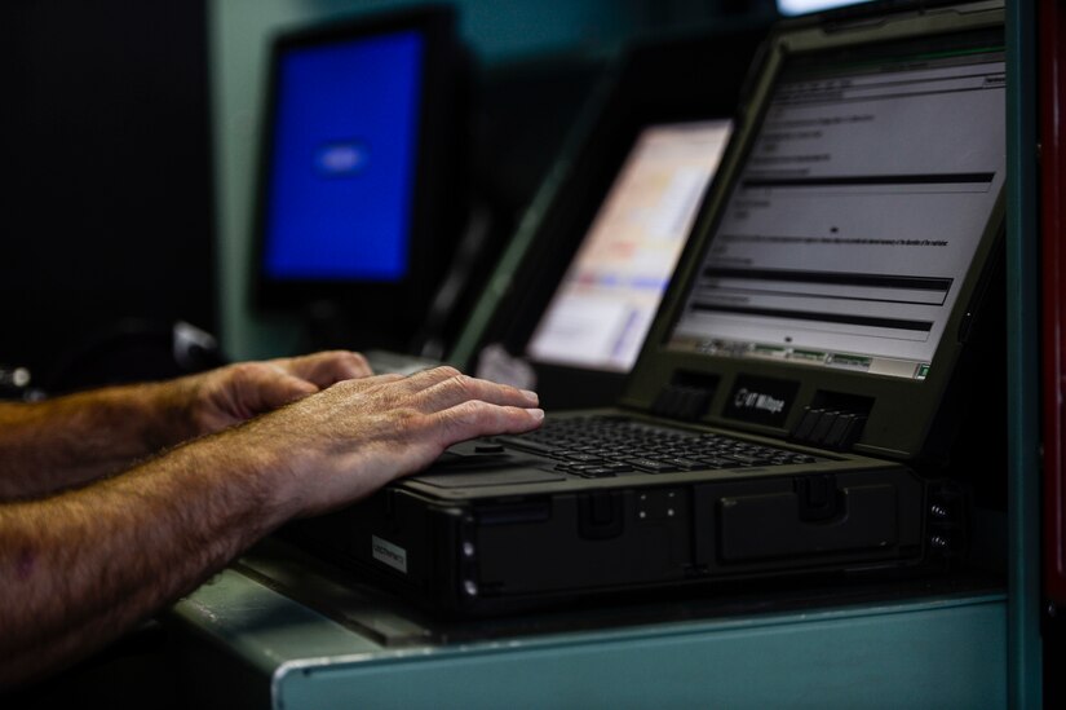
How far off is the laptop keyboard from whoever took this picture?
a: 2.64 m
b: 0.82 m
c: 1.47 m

c: 1.47 m

